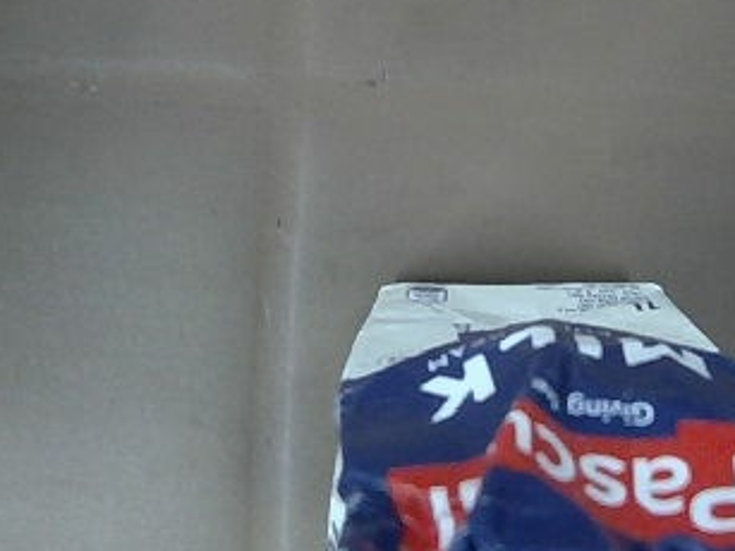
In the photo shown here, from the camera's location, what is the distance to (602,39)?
0.927ft

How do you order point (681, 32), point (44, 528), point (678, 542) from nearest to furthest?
point (678, 542) < point (681, 32) < point (44, 528)

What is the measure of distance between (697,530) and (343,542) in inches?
1.58

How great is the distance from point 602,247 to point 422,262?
4.7cm

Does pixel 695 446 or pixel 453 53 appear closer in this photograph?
pixel 695 446

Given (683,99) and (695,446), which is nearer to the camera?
(695,446)

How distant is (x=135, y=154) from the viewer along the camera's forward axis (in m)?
0.293

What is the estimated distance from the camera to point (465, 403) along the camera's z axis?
15.6 cm

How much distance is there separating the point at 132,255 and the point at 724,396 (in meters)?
0.183

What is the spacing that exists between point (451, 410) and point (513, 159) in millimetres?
143

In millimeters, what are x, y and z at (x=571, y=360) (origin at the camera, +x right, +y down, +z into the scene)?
(29, 12, 157)

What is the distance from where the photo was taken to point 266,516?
0.298 meters

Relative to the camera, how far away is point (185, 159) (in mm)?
292

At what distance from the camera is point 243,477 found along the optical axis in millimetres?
297

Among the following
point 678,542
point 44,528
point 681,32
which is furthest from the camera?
point 44,528

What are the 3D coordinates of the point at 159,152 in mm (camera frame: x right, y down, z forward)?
(-53, -32, 292)

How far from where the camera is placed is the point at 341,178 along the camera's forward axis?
29.0 centimetres

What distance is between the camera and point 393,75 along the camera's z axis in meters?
0.287

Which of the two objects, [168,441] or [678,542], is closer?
[678,542]

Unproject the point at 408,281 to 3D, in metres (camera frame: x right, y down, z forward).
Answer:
(0.011, 0.002, 0.291)

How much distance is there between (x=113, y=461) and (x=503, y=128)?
133mm

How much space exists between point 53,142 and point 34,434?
76 mm

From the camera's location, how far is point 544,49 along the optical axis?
0.931 feet
